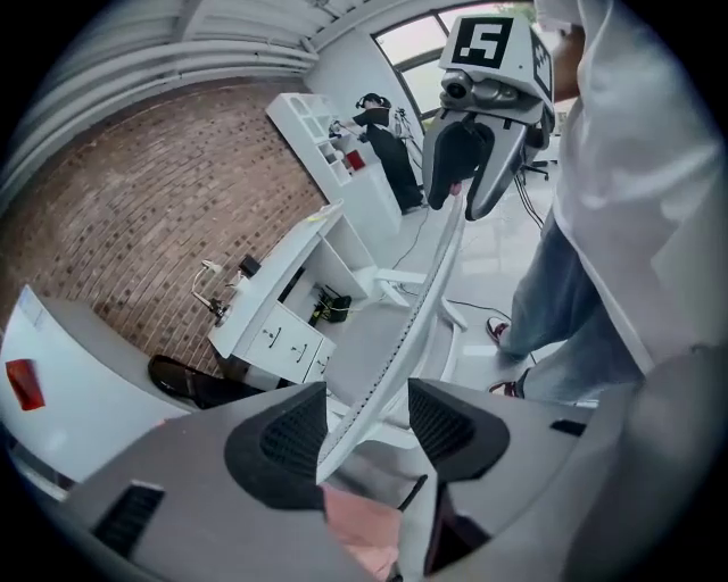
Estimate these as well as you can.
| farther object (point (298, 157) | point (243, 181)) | Point (298, 157). |
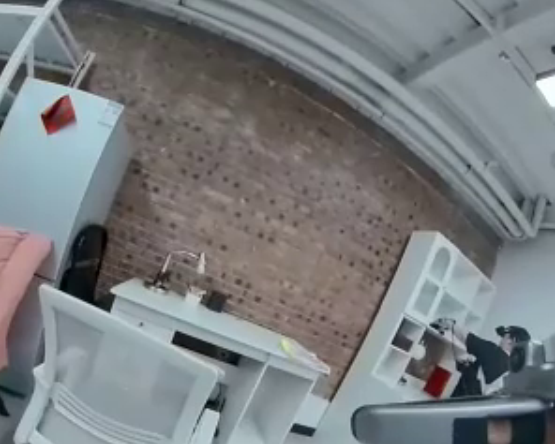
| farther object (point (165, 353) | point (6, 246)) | Point (6, 246). |
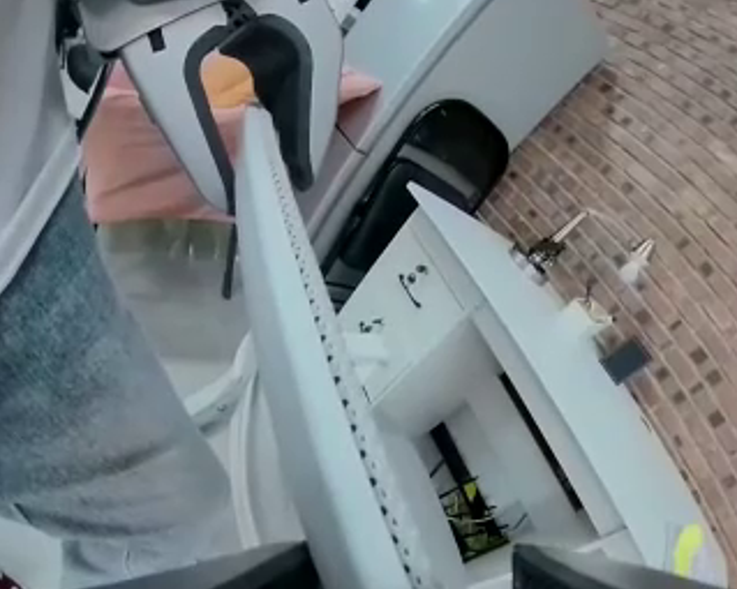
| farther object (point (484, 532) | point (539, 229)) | Point (539, 229). |
